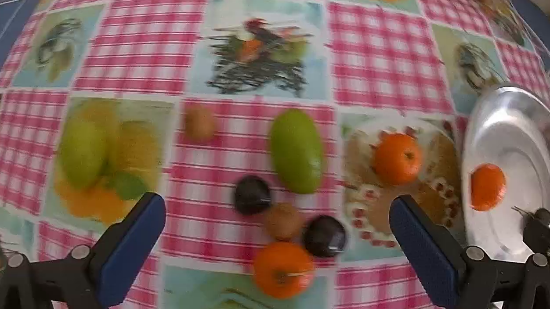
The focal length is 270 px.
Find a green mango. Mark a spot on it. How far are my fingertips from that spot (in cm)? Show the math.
Where the fingertips would meet: at (274, 185), depth ≈ 13.1 cm
Green mango: at (295, 150), depth ≈ 16.2 cm
Forward = object depth − fingertip depth = 16.2 − 13.1 = 3.1 cm
Right of the fingertips ≈ 1.3 cm
Down from the fingertips ≈ -1.4 cm
Straight-line distance = √(forward² + right² + down²) = √(3.1² + 1.3² + (-1.4)²) = 3.6 cm
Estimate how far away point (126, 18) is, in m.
0.24
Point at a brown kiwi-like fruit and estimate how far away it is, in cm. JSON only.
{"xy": [282, 219], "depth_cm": 15.3}
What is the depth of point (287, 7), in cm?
25.2
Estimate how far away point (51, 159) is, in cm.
17.4
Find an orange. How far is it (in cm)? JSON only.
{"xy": [282, 267], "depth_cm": 13.1}
